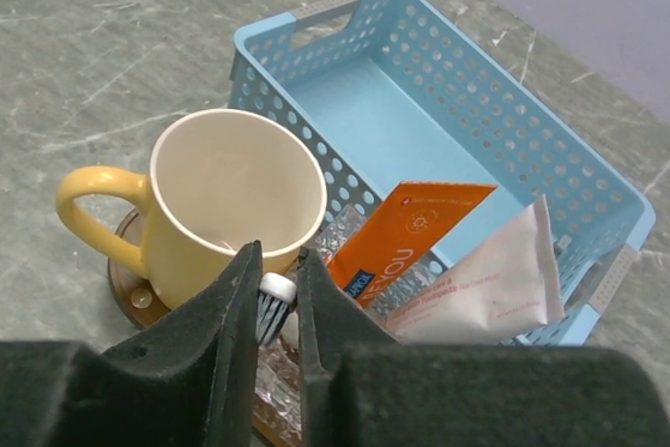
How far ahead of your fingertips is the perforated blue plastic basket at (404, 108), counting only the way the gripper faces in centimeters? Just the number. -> 30.5
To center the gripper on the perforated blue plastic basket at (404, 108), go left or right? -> right
